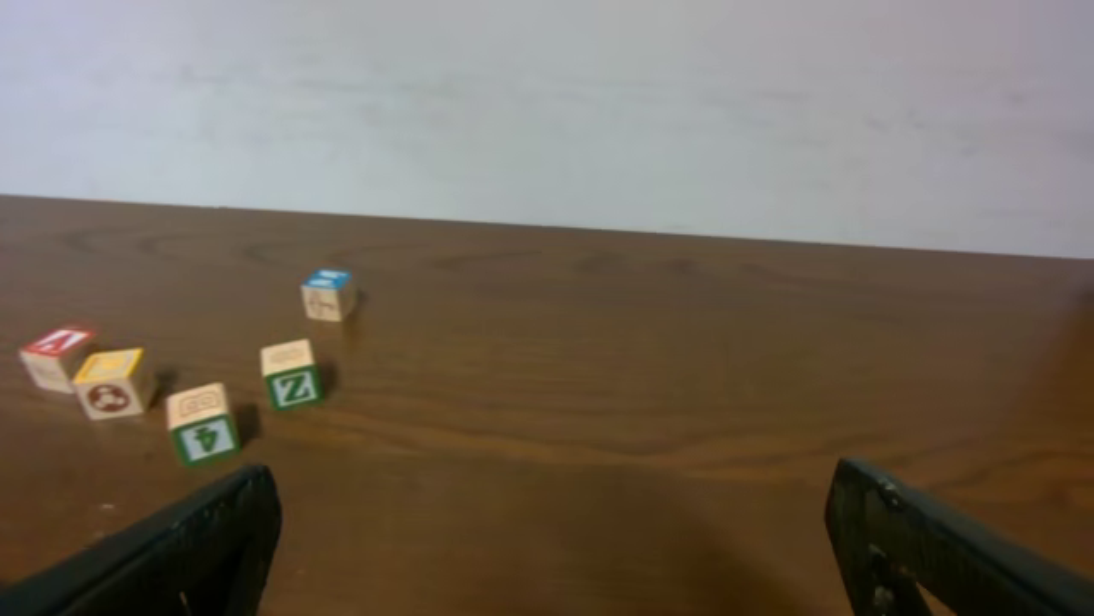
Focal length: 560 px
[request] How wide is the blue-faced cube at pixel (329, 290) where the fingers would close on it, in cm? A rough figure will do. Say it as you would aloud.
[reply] Four centimetres
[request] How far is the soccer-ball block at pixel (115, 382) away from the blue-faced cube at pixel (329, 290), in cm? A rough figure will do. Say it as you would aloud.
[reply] Fourteen centimetres
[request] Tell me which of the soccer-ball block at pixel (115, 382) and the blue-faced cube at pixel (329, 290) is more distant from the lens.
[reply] The blue-faced cube
